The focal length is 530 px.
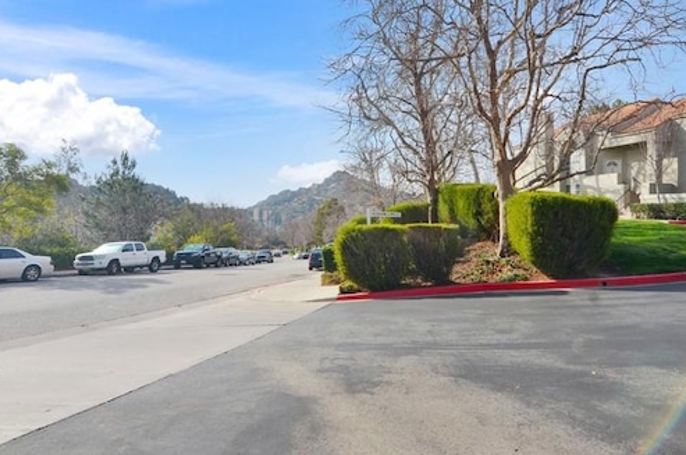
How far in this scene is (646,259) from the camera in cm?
1453

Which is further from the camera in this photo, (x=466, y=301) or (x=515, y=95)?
(x=515, y=95)

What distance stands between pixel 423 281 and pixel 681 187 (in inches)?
945

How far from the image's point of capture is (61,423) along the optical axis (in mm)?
5145

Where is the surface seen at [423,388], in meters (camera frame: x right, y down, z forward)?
(0.85, 1.69, 5.50)

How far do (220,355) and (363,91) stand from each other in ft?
41.6

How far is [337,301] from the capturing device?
13.5 metres

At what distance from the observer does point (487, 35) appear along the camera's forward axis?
14.9 meters

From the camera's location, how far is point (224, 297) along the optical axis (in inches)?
665

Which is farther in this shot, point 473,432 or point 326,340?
point 326,340

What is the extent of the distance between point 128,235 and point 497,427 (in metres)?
46.0

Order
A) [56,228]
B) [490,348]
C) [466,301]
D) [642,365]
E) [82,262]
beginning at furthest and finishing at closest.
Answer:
[56,228], [82,262], [466,301], [490,348], [642,365]

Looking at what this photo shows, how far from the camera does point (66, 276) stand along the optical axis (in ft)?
92.9

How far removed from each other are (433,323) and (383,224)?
5239mm

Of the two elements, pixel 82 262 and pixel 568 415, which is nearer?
pixel 568 415

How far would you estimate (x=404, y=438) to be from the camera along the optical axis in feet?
14.0

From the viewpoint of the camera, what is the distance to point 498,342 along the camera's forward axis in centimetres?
734

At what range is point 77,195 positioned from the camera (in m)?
51.7

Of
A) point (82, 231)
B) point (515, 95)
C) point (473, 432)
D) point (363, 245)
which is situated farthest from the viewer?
point (82, 231)

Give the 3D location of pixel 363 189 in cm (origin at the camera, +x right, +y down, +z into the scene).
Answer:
(164, -287, 4016)

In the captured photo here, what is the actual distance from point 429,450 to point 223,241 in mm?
64309

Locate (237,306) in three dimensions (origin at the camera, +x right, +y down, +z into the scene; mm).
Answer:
(-2678, 2025, 13756)

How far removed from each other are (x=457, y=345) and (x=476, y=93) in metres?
9.86
